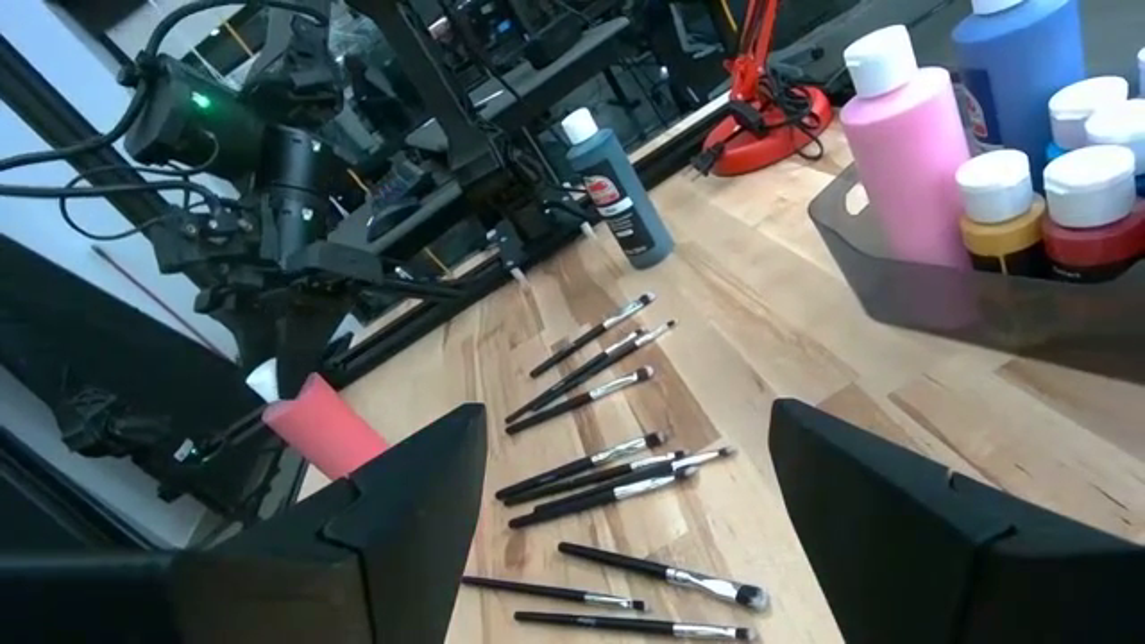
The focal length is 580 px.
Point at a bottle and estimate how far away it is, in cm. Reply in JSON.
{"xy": [598, 158], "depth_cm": 53.6}
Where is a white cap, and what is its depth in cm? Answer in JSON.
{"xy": [1092, 186], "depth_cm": 22.6}
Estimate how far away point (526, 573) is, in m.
0.360
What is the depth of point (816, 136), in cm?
59.5
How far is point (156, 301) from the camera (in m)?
3.043
